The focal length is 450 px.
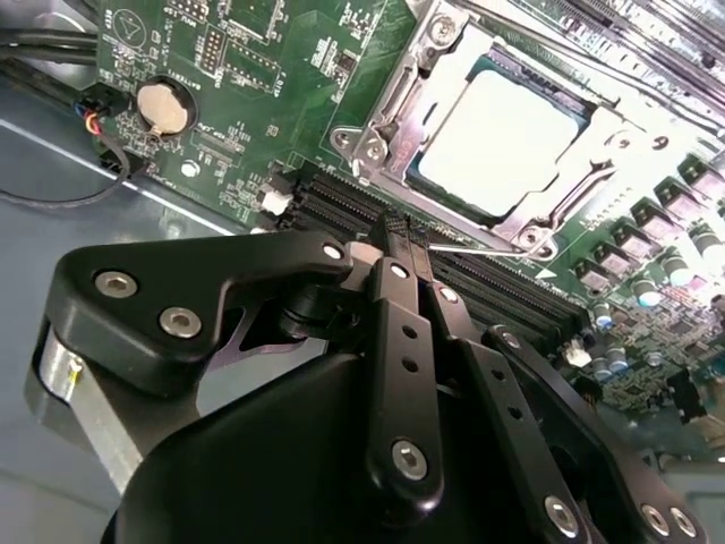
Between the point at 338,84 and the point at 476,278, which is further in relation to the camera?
the point at 476,278

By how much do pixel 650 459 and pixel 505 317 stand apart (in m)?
0.088

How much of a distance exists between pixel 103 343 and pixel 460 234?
5.79 inches

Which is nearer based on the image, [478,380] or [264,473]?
[264,473]

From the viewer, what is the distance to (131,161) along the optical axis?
0.190 m

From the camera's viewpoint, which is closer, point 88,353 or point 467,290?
point 88,353

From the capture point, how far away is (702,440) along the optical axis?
0.668ft

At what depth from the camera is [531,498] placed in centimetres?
6.4

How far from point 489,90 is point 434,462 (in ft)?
0.389

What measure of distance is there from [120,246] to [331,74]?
104 millimetres

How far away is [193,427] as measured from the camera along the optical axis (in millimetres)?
62

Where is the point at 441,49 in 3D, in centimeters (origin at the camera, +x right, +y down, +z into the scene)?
(2.5, -6.8, 13.8)

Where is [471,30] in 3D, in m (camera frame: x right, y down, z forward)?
(0.033, -0.071, 0.133)

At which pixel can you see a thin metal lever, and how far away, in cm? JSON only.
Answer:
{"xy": [462, 248], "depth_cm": 19.0}

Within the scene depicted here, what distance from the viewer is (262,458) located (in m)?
0.061

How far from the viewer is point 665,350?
20.8 centimetres

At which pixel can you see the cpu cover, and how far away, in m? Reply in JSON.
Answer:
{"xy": [436, 81], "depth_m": 0.144}

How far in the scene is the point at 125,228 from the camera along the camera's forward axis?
181mm

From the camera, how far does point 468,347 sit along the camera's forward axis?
9.8cm

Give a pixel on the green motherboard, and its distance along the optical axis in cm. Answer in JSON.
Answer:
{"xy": [283, 68], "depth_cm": 15.7}
